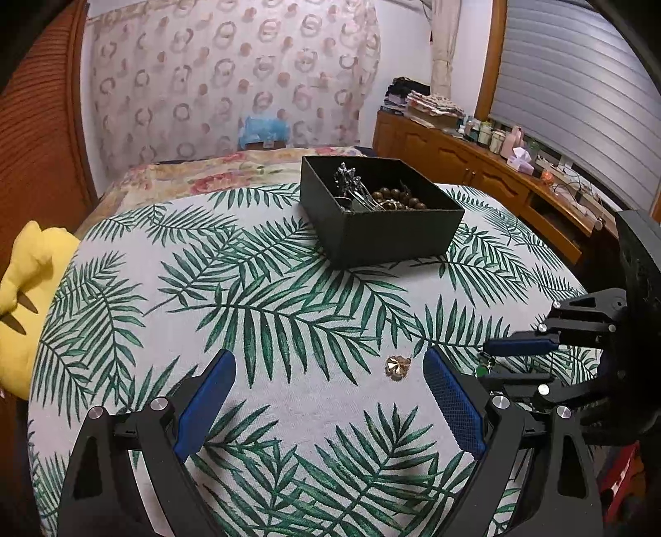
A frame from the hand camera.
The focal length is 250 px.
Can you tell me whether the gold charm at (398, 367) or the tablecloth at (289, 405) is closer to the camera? tablecloth
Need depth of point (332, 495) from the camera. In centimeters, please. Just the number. 9.7
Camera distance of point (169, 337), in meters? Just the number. 0.149
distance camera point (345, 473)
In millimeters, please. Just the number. 107
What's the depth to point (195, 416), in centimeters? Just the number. 6.9
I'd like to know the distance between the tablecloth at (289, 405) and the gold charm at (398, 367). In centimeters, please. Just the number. 7.1
